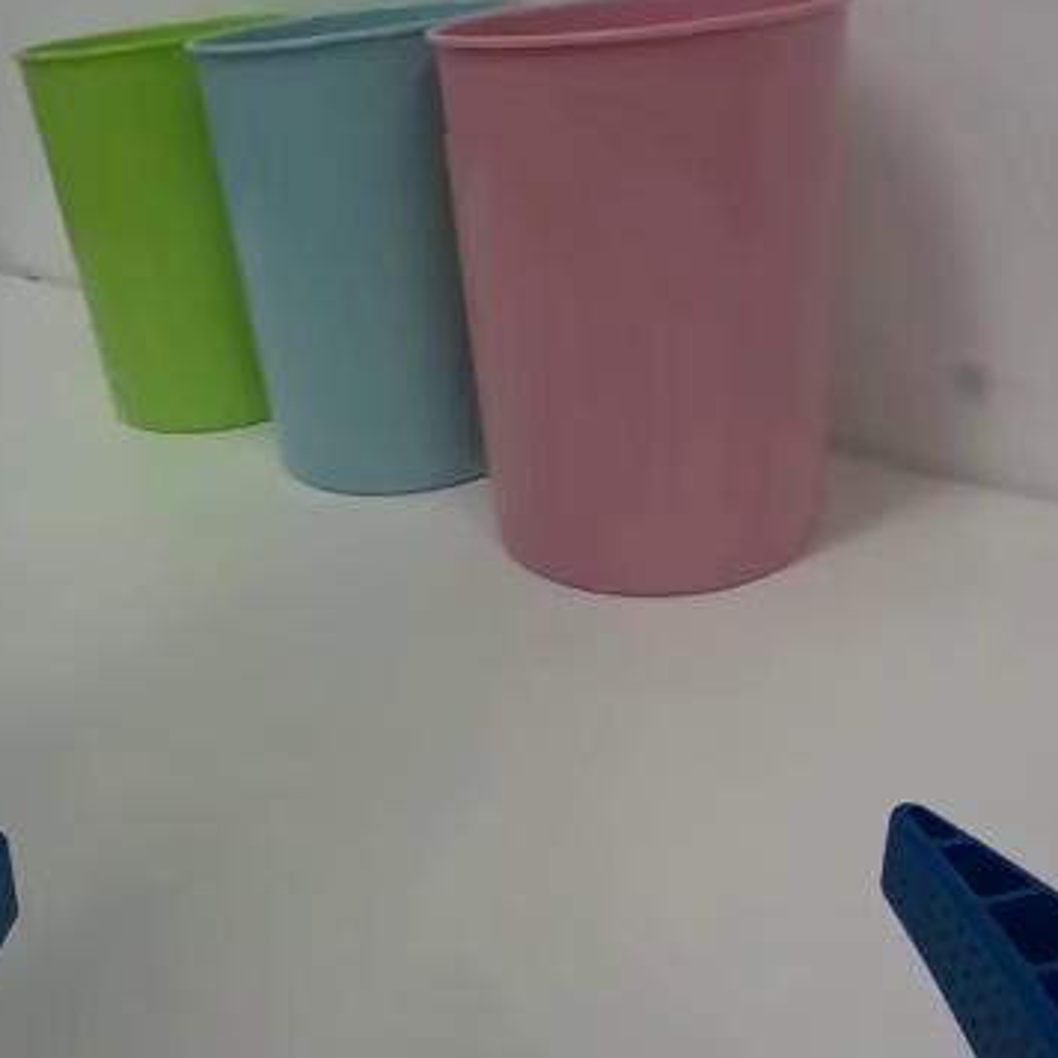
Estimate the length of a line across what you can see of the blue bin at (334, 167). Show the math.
Real size ≈ 25.7 cm
Edge pixels: (338, 13), (338, 488)
Apparent size = 488 − 13 = 475 px
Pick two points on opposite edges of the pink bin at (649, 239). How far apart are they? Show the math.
Real size ≈ 14.5 cm
Edge pixels: (471, 314), (834, 275)
Apparent size = √((834 − 471)² + (314 − 275)²) = 365 px
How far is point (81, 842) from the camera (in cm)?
39.3
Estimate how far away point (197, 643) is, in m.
0.499
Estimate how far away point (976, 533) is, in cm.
50.9
